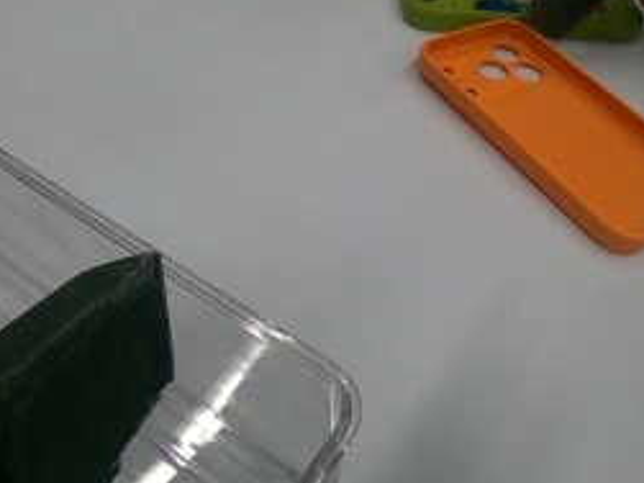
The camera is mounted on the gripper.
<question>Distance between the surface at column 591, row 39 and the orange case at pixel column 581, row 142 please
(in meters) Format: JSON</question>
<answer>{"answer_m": 0.104}</answer>
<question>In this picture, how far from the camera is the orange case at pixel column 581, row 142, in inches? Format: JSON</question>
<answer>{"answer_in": 10.3}</answer>
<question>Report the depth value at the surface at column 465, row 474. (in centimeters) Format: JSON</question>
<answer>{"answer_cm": 16.6}</answer>
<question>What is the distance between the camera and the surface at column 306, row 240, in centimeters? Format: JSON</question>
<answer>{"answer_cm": 22.3}</answer>
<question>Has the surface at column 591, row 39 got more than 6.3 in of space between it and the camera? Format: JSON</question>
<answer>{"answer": true}</answer>
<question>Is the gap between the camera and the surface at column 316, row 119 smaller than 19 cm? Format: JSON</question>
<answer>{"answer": false}</answer>
